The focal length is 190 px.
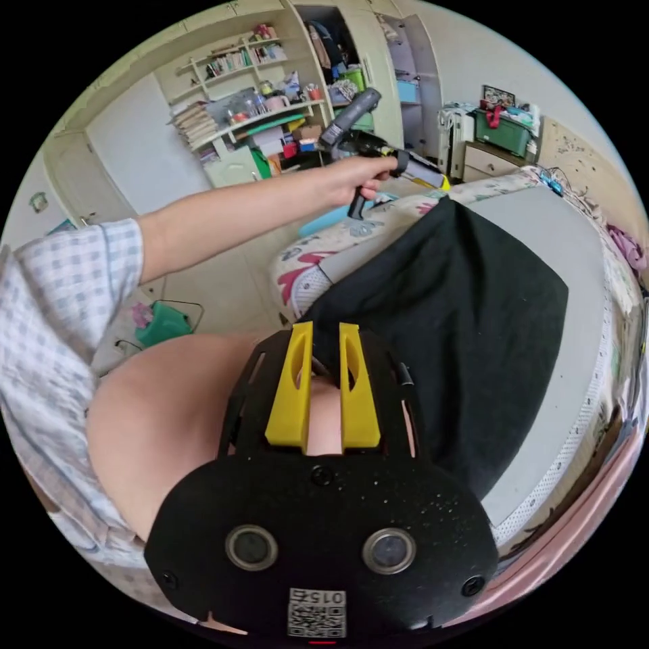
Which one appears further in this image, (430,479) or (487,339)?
(487,339)

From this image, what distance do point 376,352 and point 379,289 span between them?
148 mm

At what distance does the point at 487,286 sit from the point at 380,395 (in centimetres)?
22.7

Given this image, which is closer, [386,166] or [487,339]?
[487,339]

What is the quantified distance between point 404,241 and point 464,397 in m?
0.21

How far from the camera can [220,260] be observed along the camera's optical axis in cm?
136.6

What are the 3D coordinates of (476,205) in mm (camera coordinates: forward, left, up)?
(321, -376, 307)

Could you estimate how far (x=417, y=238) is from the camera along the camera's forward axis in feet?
0.79

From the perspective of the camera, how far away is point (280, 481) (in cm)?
4.2

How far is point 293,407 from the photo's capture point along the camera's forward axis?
69 millimetres

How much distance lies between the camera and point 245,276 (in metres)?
1.19

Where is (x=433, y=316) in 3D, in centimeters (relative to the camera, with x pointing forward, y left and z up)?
(18.8, -11.9, 1.5)

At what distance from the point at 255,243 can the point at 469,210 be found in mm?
1411

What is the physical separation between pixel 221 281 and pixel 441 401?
146.9 cm

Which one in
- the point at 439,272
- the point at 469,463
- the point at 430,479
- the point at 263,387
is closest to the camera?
the point at 430,479

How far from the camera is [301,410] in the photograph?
0.223ft

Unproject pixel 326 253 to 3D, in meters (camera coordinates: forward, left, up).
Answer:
(0.310, -0.002, 0.131)

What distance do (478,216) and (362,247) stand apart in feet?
0.72

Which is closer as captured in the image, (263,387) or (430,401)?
(263,387)

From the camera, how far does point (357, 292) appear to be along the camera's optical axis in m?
0.23

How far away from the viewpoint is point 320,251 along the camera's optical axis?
0.32m

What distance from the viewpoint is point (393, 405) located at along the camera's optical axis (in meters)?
0.07

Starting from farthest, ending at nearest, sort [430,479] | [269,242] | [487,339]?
[269,242], [487,339], [430,479]
